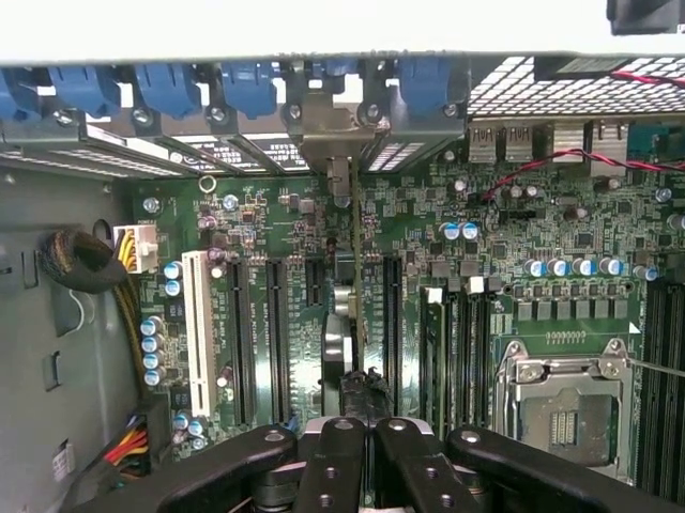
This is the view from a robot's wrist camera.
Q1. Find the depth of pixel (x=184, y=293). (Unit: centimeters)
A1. 21.3 centimeters

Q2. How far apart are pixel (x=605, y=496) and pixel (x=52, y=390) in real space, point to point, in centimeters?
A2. 18.9 centimeters

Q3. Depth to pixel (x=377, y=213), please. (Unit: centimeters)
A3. 22.1 centimeters

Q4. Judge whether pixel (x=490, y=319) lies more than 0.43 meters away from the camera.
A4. No

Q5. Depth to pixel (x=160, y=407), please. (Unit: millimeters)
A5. 219 millimeters

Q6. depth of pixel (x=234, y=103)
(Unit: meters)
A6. 0.102 meters

